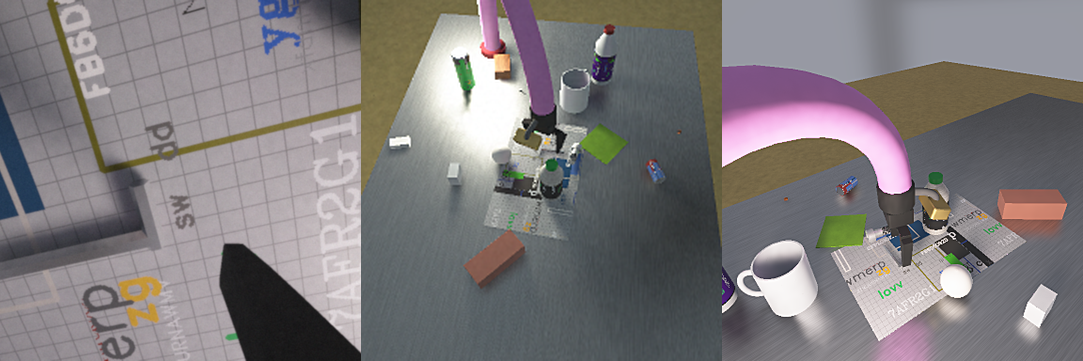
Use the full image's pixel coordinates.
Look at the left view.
Operator: L/R offset to the hex key near column 98, row 248 from the tips (centimetres)?
Robot: left: 0.4cm
Operator: Teleop check — nudging the hand 4cm forward, would it still be short of the hex key near column 98, row 248? True or false?
Robot: false
